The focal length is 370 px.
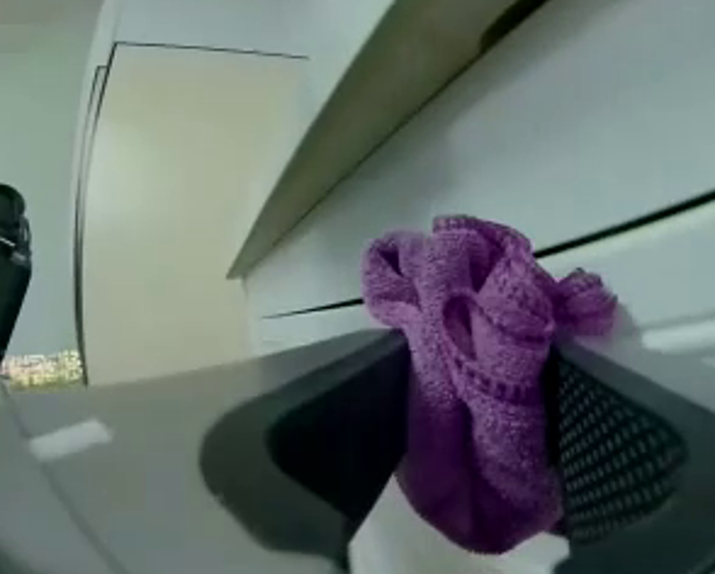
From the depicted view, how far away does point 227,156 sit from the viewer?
136.1 cm

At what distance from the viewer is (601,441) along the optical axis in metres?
0.080

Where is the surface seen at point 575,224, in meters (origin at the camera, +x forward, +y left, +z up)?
(0.115, -0.076, 0.019)

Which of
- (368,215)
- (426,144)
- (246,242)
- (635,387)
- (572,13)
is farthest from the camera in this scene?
(246,242)

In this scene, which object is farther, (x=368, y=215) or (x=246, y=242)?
(x=246, y=242)

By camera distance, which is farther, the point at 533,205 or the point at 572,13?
the point at 533,205

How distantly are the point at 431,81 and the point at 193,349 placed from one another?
1231mm

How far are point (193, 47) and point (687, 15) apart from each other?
1832mm

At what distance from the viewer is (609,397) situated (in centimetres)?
7.3

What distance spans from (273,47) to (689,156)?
2236 millimetres

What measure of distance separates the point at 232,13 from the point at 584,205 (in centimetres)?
237.6

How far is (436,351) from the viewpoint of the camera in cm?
10.8

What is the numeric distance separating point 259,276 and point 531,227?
0.602 meters

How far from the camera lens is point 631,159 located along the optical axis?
8.9 centimetres

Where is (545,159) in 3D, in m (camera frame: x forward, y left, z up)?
(0.120, -0.069, 0.046)

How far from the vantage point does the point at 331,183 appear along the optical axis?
30.5 centimetres

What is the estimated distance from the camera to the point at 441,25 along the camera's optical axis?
4.72 inches

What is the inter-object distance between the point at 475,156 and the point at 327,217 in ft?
0.666

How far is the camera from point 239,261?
2.143 feet

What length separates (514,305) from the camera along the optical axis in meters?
0.098

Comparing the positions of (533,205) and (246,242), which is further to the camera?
(246,242)

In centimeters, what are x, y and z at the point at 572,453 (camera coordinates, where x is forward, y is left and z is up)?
(9.5, -5.5, -5.1)

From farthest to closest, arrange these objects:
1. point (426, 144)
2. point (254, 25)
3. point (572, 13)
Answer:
point (254, 25), point (426, 144), point (572, 13)
